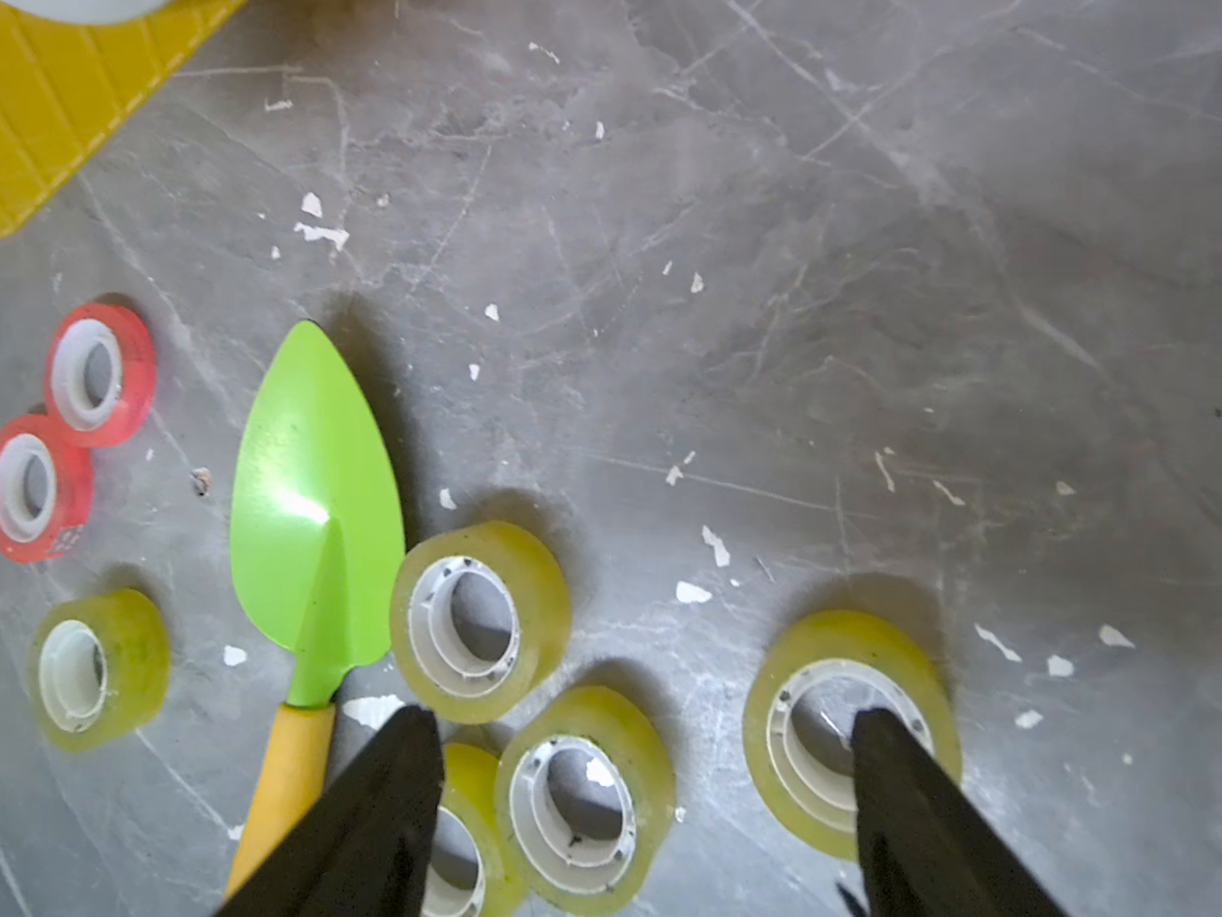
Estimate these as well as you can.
If pixel size alone were used to judge real size, would that method underestimate or overestimate the smaller stored roll at <99, 646> relative to the bigger stored roll at <842, 646>?
underestimate

Which way would a fan aimed from the red tape roll at <99, 328> at the bright green plastic trowel push the air, right or left as seen by the camera?
right

If a vertical crop line were drawn between the red tape roll at <99, 328> and the bigger stored roll at <842, 646>, which side, left or right, should you keep to retain the bigger stored roll at <842, 646>?
right

For someone facing the camera, would it be right to tell them the bigger stored roll at <842, 646> is on their right compared to the bright green plastic trowel?
no

In a camera frame with z pointing forward, is the z-offset from the red tape roll at <99, 328> to the bigger stored roll at <842, 646> positive or negative?
negative

